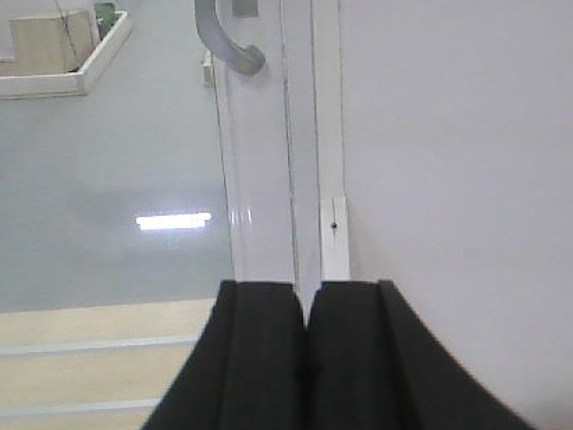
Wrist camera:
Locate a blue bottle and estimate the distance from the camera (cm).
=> I can't find the blue bottle in this picture.
Find the white wall and give the pixel.
=> 501,113
